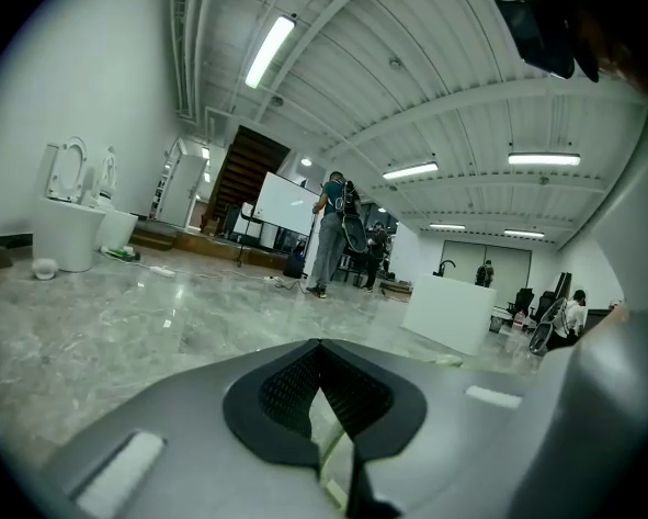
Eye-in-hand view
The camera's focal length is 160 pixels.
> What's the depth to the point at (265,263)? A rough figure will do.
The depth is 3.09 m.
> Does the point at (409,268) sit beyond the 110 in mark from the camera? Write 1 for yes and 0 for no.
1
